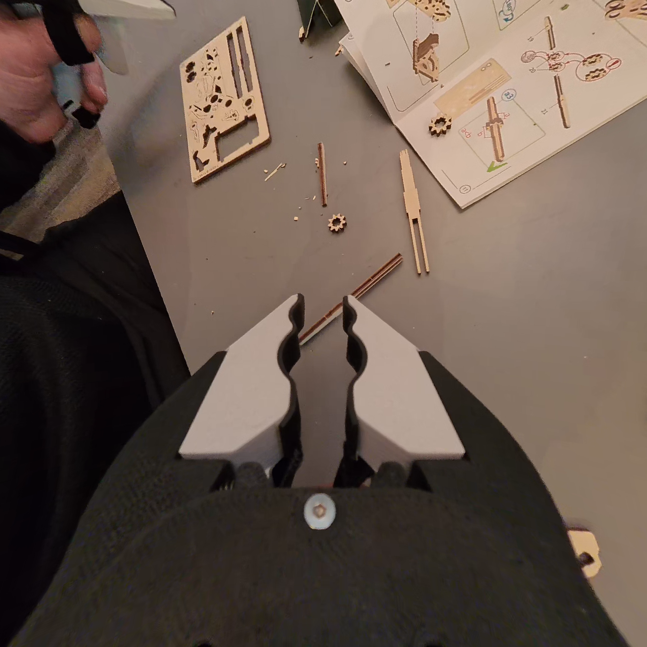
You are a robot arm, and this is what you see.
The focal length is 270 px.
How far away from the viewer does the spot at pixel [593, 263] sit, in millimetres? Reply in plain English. It's roughly 144 mm from the lens.
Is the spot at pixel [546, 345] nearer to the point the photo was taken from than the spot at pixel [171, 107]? Yep.
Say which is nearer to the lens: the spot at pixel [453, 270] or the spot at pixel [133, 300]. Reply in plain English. Closer: the spot at pixel [453, 270]
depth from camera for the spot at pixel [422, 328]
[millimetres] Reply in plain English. The spot at pixel [422, 328] sits about 171 mm away.
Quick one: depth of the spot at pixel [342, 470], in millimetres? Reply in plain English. It's roughly 174 mm from the lens.
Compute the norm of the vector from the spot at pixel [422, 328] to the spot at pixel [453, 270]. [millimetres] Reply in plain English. roughly 41 mm
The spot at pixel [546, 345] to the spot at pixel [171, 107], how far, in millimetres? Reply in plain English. It's about 424 mm.
